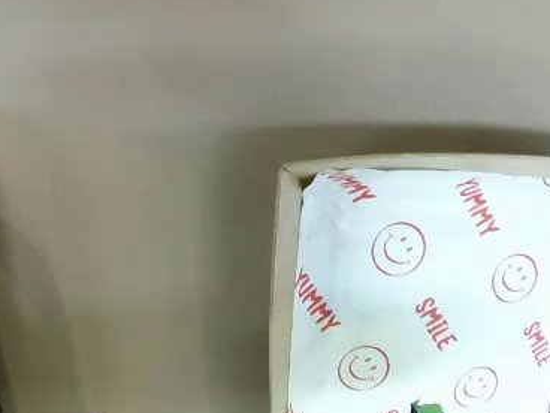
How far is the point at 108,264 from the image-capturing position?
6.66 inches

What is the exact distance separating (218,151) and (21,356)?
101 millimetres

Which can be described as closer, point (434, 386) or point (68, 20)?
point (68, 20)

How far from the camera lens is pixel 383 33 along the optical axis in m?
0.161

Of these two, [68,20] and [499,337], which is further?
[499,337]

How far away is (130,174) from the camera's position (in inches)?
6.46

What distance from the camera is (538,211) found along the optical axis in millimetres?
169

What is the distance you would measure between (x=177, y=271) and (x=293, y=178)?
0.050m

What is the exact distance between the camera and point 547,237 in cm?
17.2

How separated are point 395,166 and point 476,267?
53 mm

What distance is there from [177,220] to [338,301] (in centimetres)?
5.8

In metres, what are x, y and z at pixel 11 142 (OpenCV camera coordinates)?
(-0.084, -0.022, 0.159)

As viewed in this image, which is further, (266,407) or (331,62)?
(266,407)

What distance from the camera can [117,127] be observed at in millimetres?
161

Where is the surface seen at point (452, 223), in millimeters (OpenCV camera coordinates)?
(58, 5, 170)

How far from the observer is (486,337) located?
18.1 centimetres

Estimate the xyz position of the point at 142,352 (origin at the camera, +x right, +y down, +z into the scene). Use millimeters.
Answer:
(-45, 49, 177)

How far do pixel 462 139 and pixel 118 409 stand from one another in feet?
0.498

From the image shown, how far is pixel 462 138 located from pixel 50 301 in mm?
148

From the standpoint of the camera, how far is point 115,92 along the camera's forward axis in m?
0.159

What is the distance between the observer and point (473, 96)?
0.550 ft
